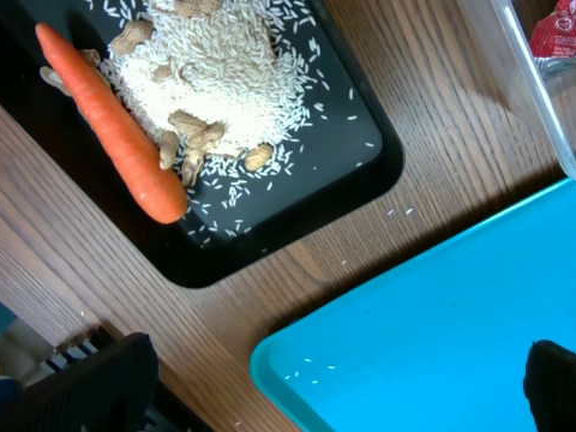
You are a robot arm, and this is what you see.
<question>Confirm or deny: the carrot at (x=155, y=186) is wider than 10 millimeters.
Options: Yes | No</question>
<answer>Yes</answer>
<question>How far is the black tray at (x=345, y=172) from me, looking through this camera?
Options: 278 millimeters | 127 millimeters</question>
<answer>278 millimeters</answer>
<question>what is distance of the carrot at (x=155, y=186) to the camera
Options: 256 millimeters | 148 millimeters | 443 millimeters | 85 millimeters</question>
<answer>256 millimeters</answer>
